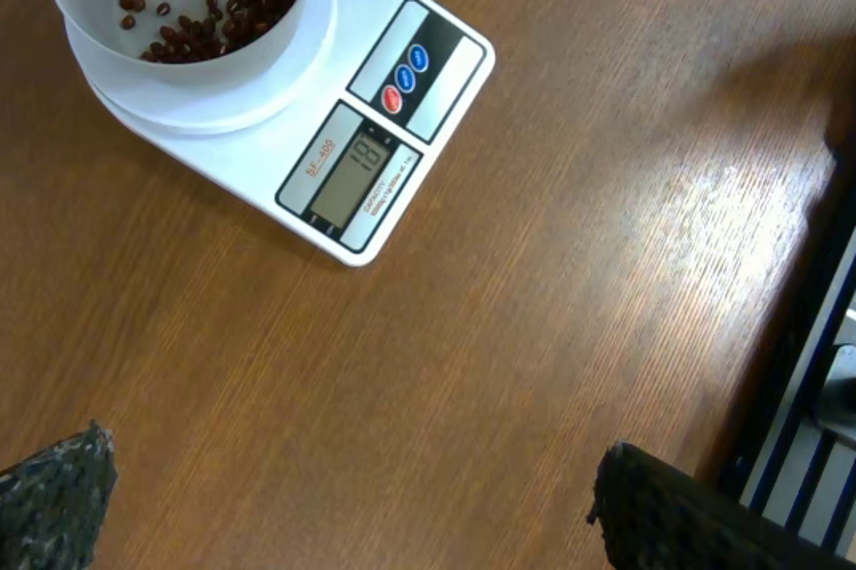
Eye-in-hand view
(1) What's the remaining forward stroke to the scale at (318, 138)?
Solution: Approx. 215 millimeters.
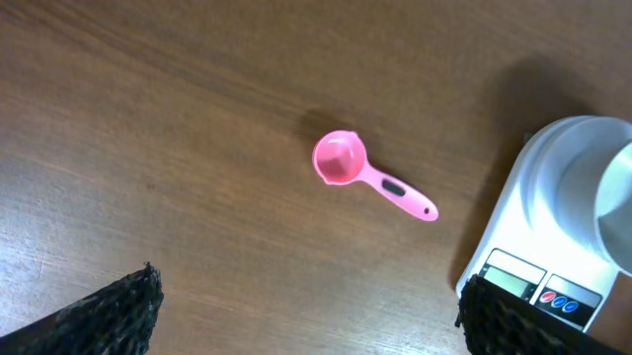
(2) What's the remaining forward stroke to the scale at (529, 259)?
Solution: Approx. 174 millimeters.
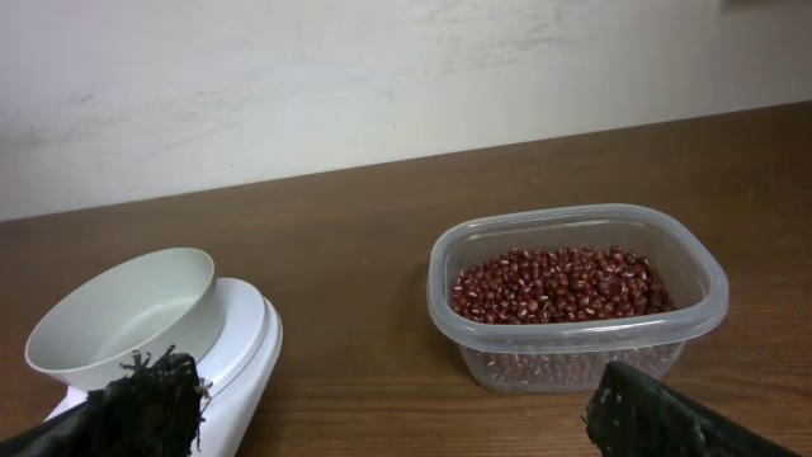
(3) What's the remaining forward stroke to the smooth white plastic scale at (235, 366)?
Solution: Approx. 141 millimeters.
